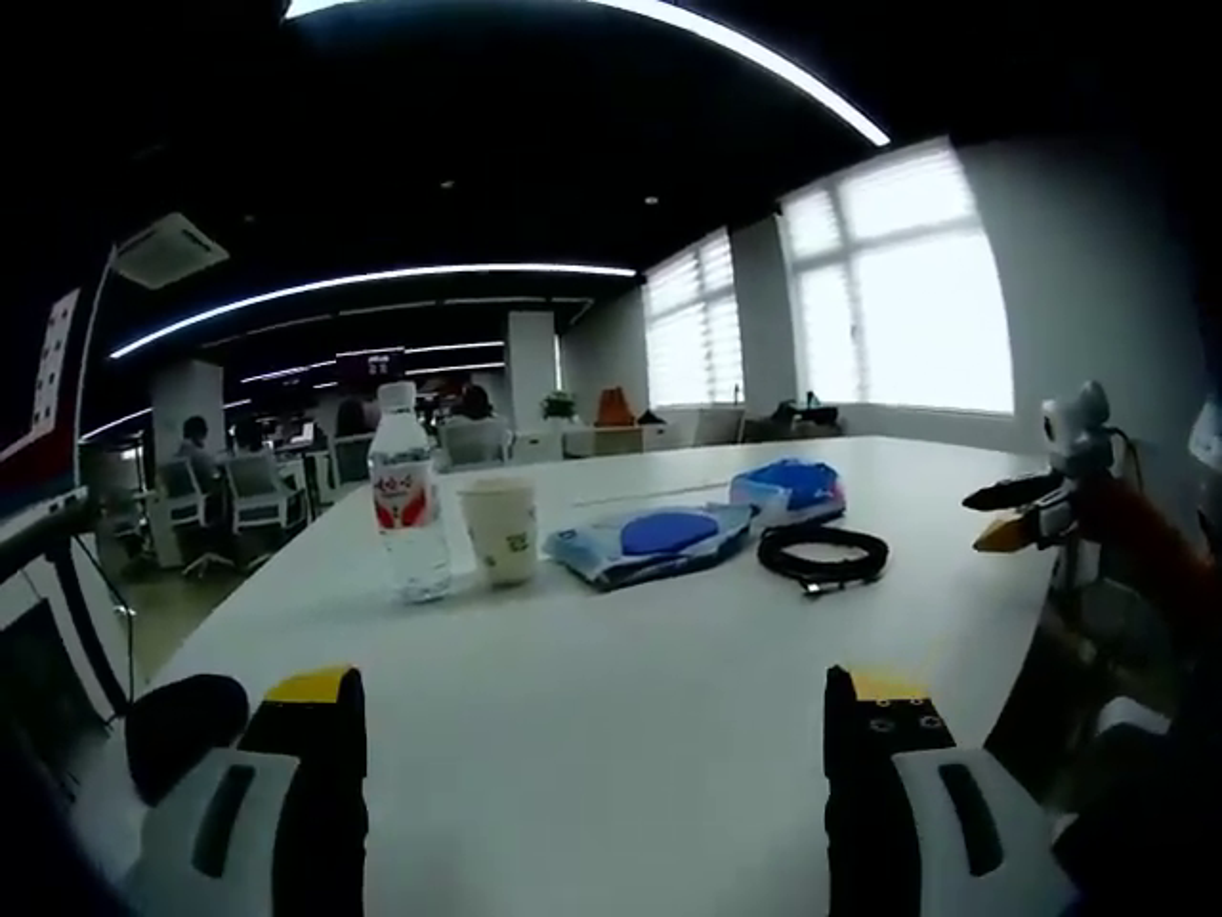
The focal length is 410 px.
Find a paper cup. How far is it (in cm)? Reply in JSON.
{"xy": [505, 532], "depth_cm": 31.4}
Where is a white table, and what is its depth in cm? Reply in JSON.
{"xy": [631, 688], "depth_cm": 19.5}
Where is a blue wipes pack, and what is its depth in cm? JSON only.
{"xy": [650, 541], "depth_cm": 37.2}
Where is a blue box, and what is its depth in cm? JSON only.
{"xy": [795, 490], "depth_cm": 42.7}
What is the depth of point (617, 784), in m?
0.13
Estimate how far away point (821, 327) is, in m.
2.66
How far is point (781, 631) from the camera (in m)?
0.23
